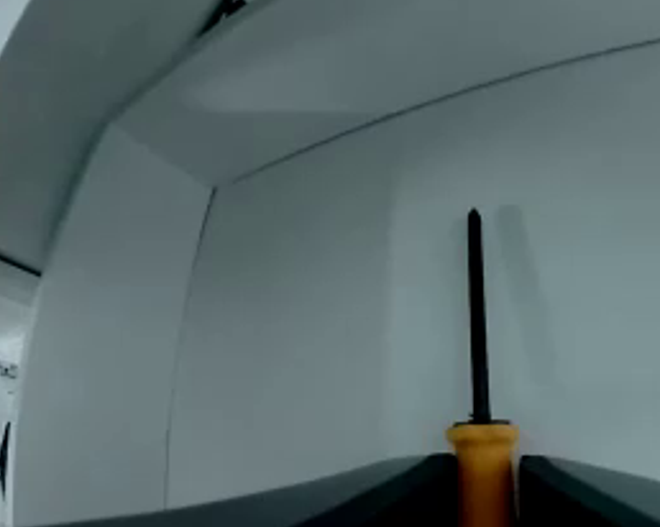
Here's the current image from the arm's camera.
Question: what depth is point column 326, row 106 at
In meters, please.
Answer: 0.195

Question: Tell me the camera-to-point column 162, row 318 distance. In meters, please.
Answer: 0.240

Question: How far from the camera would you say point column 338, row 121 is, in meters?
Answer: 0.201

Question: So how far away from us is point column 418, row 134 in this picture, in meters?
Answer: 0.171

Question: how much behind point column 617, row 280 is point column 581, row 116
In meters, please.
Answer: 0.027

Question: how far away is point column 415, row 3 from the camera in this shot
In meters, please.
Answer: 0.140

